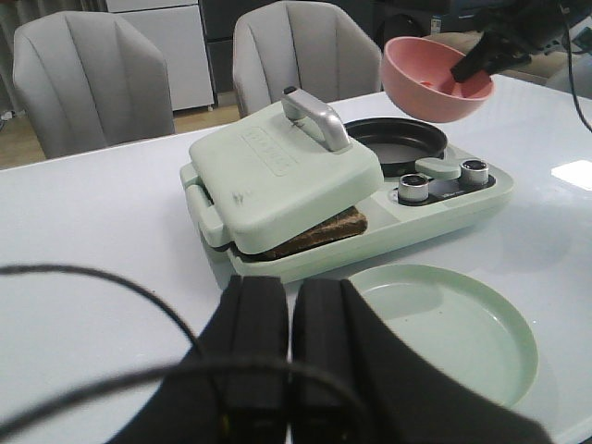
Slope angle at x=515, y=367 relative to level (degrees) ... 23
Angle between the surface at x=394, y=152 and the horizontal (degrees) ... 4
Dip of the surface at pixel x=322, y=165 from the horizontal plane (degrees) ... 16
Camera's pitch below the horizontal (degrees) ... 33
